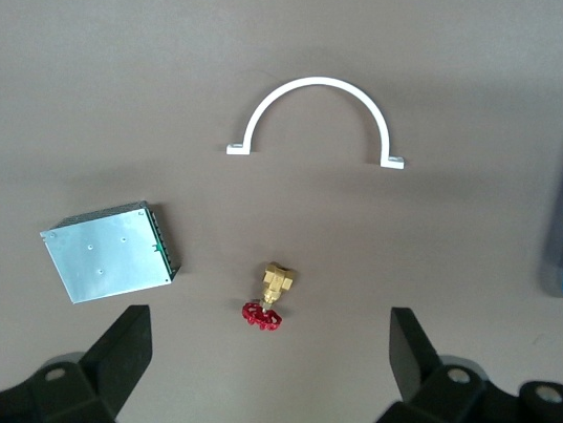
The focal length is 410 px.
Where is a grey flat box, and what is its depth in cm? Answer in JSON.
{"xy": [112, 250], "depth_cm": 47.2}
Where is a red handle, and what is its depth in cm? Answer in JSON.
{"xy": [261, 317], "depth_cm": 49.9}
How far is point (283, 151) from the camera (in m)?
0.47
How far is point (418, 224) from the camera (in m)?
0.50
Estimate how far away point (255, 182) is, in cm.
48.6
